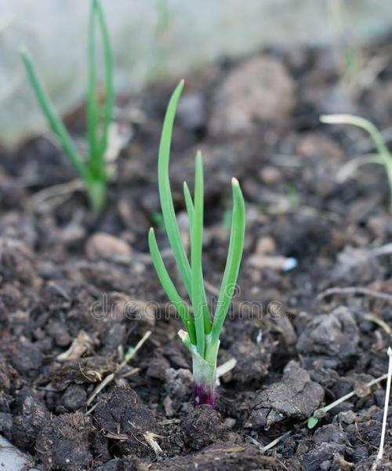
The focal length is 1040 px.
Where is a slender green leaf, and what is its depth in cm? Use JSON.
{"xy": [167, 191], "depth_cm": 43.3}
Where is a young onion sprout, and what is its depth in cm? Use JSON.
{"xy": [193, 268], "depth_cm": 42.2}
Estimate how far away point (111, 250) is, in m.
0.60
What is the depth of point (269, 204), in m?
0.64
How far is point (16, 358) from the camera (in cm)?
49.0
